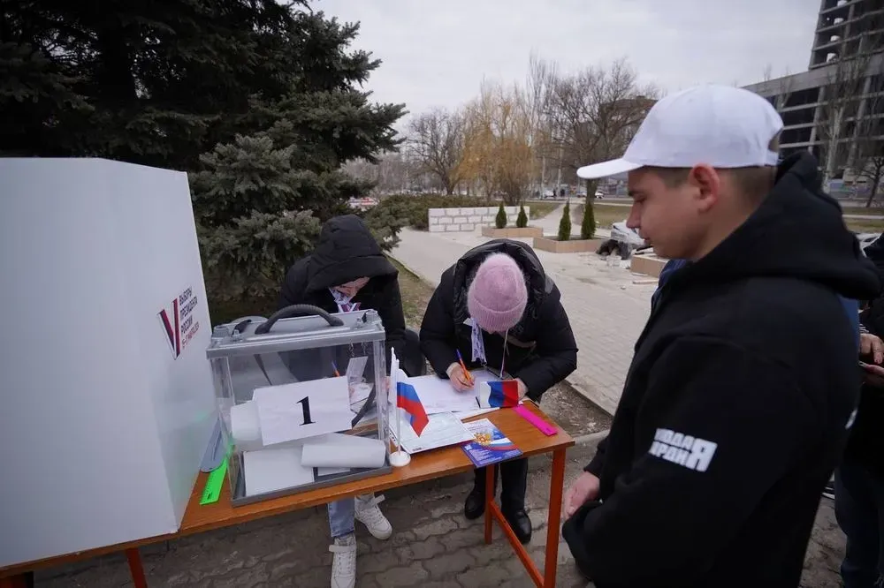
max-extent winner the ballot box lid @ (294, 331) vs the white baseball cap @ (699, 133)	ballot box lid
true width of the transparent ballot box @ (301, 400) (centimeters)	35.0
the white baseball cap @ (699, 133) vs the transparent ballot box @ (301, 400) farther	transparent ballot box
deeper object, the document on table @ (432, 433) vs the ballot box lid @ (294, 331)	document on table
